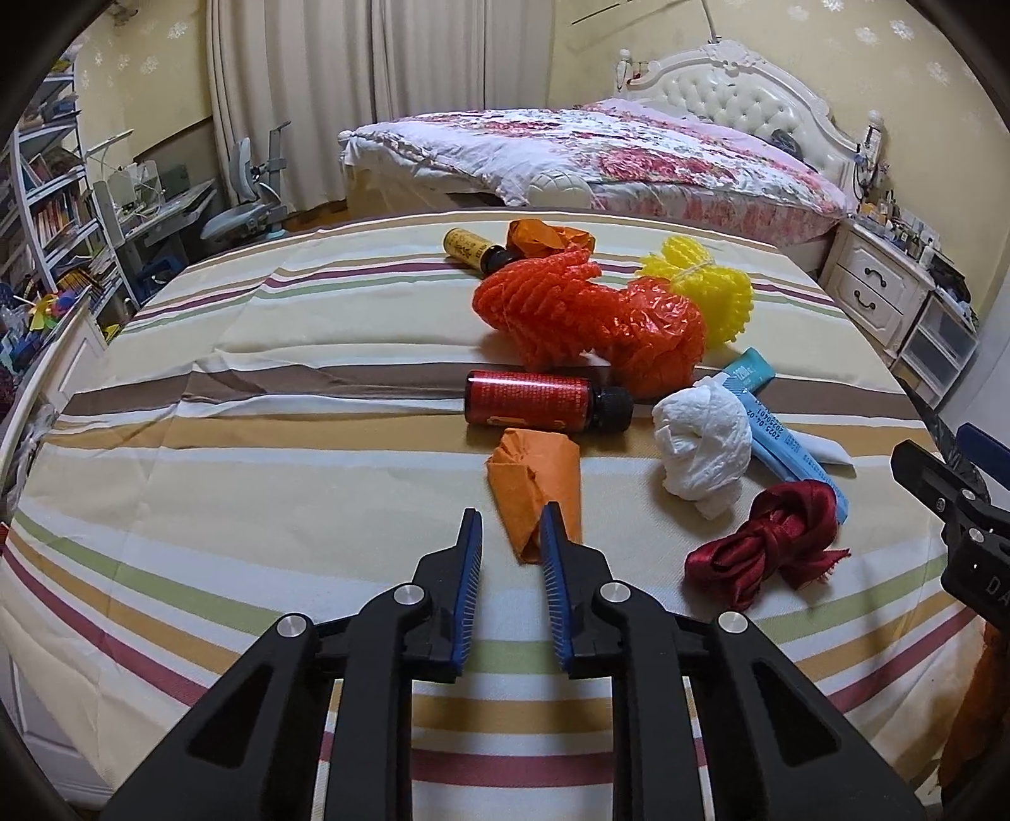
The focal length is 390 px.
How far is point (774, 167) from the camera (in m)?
0.96
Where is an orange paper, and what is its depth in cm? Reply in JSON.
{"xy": [534, 466], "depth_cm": 14.1}
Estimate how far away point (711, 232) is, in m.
0.35
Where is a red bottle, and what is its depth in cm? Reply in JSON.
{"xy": [503, 400], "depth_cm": 15.7}
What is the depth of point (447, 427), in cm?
17.2
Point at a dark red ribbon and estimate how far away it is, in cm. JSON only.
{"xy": [790, 531], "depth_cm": 11.3}
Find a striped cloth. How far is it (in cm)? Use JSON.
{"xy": [271, 448], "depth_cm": 16.2}
